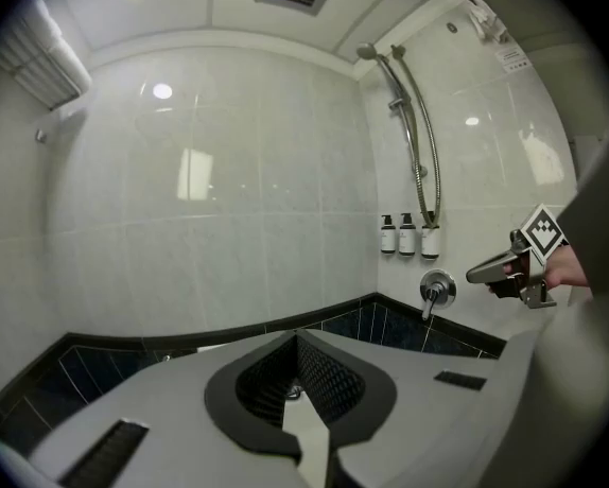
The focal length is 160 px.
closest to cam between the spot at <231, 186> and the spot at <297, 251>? The spot at <231, 186>.
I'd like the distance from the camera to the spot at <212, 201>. Around 454 mm.
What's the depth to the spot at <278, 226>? Around 553 mm.
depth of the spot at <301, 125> Around 563 mm.
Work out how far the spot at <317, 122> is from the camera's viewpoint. Around 592 mm.
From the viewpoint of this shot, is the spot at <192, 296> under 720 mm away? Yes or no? Yes.
